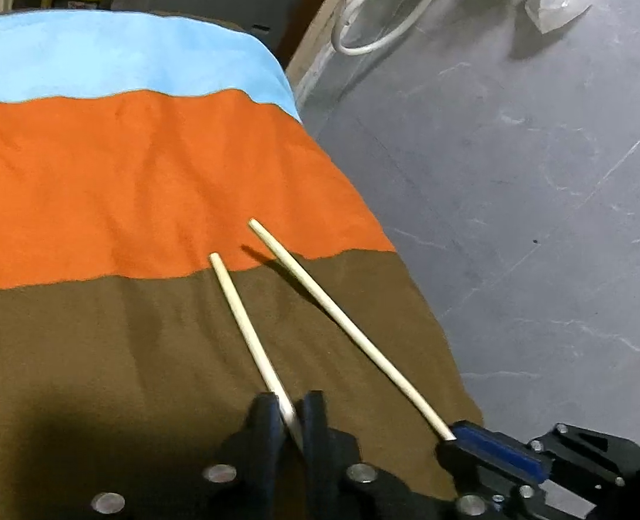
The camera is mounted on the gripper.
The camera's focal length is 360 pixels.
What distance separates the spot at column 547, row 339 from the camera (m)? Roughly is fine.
0.56 m
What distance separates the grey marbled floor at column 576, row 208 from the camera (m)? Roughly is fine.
0.51 m
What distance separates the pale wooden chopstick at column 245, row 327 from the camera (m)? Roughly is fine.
0.13 m
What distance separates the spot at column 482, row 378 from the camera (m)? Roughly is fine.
0.66 m
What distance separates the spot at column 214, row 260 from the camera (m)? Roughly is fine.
0.15 m
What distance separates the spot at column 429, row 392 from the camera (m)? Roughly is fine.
0.17 m
